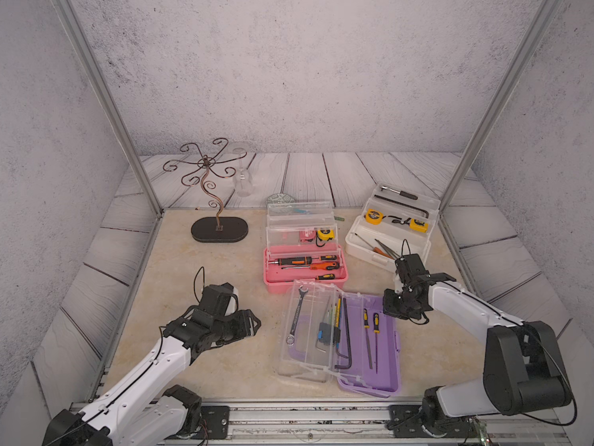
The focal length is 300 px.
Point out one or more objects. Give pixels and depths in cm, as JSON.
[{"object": "pink toolbox with clear lid", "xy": [302, 244], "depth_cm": 102.9}, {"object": "yellow tape measure", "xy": [419, 225], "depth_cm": 105.1}, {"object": "orange handle screwdriver", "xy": [317, 265], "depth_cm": 103.7}, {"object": "pliers in white box", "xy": [394, 255], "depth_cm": 107.4}, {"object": "yellow tape measure", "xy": [373, 217], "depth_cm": 107.6}, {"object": "black silver ratchet tool", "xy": [384, 186], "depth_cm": 113.9}]
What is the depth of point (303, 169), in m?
1.140
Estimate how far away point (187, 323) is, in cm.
60.6
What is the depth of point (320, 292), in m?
0.879
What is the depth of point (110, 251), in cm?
93.0
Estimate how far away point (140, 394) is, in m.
0.466
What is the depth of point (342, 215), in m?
1.221
